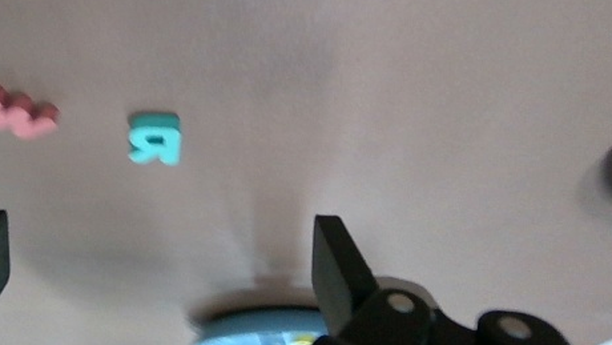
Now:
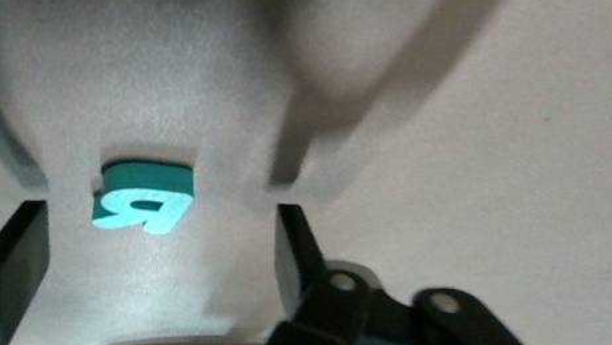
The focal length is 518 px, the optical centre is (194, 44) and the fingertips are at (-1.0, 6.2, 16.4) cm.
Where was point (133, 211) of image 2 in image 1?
[149, 145]
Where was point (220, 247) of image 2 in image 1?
[229, 175]
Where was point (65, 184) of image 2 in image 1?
[110, 131]
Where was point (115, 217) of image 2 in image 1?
[139, 151]
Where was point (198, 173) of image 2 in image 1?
[182, 115]
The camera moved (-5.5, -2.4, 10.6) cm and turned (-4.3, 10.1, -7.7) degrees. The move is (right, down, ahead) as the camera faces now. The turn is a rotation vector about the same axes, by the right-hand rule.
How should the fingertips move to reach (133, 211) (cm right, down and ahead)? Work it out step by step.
Match in image 1: (149, 145)
Lens distortion: small
With the camera's turn undone = (149, 145) rotated by (4.3, -10.1, 7.7) degrees = (45, 95)
Disparity in y = 95 − 211 = -116 px
Pixels from centre = 95 − 44 = 51 px
Depth = (focal length × move down − pixels from centre × move ahead) ÷ disparity = (518 × (-2.4) − 51 × 10.6) ÷ (-116) = (-1243.2 − 540.6) ÷ (-116) = -1783.8 ÷ (-116) = 15.4 cm
Right of the camera = (x − centre x) × depth ÷ focal length = (133 − 194) × 15.4 ÷ 518 = -1.8 cm
Down from the camera = (y − centre y) × depth ÷ focal length = (211 − 44) × 15.4 ÷ 518 = 5.0 cm
From the fingertips = (right, down, depth) − fingertips = (-1.8, 5.0, 15.4) − (-1.0, 6.2, 16.4) = (-0.8, -1.2, -1.0) cm
Between the fingers? maybe
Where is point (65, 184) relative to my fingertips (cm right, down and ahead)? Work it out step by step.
Match in image 1: (110, 131)
Lens distortion: small
With the camera's turn undone = (110, 131) rotated by (4.3, -10.1, 7.7) degrees = (5, 76)
Disparity in y = 76 − 184 = -108 px
Pixels from centre = 76 − 44 = 32 px
Depth = (focal length × move down − pixels from centre × move ahead) ÷ disparity = (518 × (-2.4) − 32 × 10.6) ÷ (-108) = (-1243.2 − 339.2) ÷ (-108) = -1582.4 ÷ (-108) = 14.7 cm
Right of the camera = (x − centre x) × depth ÷ focal length = (65 − 194) × 14.7 ÷ 518 = -3.7 cm
Down from the camera = (y − centre y) × depth ÷ focal length = (184 − 44) × 14.7 ÷ 518 = 4.0 cm
From the fingertips = (right, down, depth) − fingertips = (-3.7, 4.0, 14.7) − (-1.0, 6.2, 16.4) = (-2.7, -2.2, -1.7) cm
Between the fingers? no
